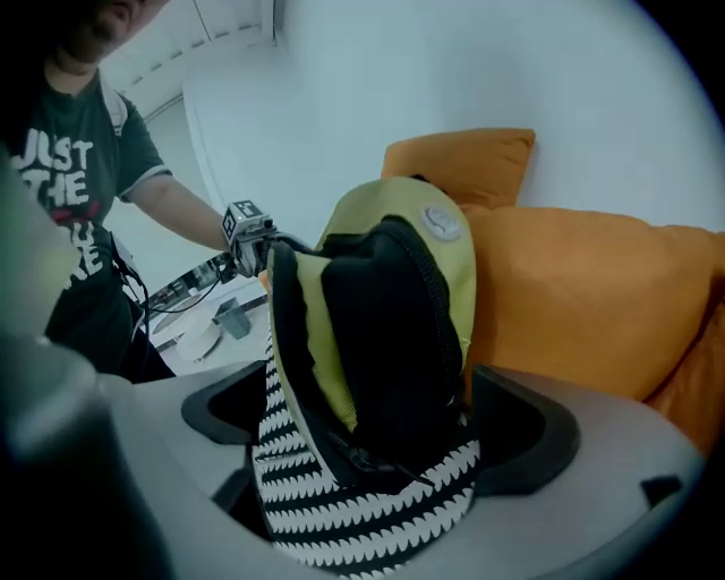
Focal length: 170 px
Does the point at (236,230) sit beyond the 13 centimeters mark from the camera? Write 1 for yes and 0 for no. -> 1
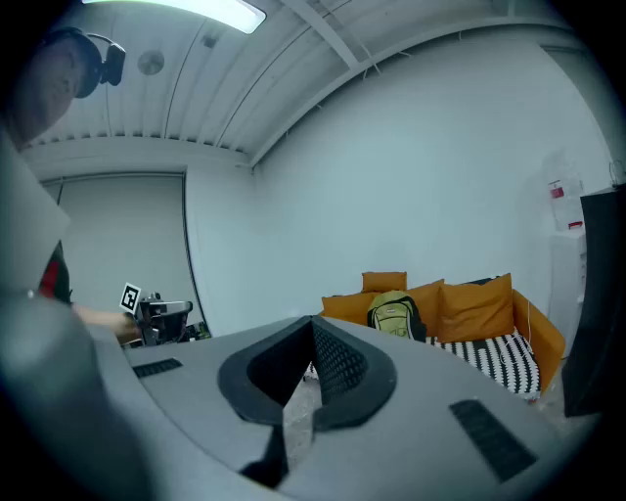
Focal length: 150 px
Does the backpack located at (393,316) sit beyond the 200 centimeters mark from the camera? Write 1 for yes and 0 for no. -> 0
